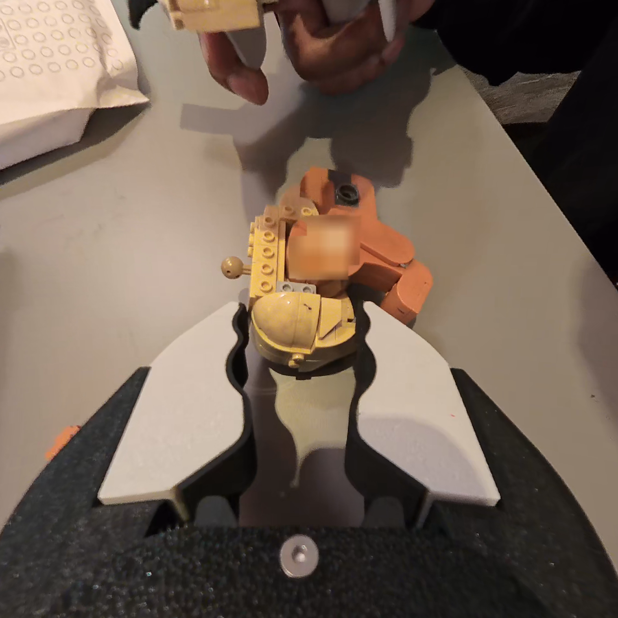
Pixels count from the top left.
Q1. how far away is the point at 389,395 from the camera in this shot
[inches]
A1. Around 3.2 inches.

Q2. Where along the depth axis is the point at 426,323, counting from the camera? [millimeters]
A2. Looks like 172 millimeters.

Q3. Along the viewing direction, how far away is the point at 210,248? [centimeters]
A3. About 18.4 centimeters from the camera.

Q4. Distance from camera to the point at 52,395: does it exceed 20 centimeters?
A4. no

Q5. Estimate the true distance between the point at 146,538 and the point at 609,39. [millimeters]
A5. 313 millimeters or so.

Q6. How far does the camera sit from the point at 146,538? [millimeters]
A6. Estimated at 51 millimeters.

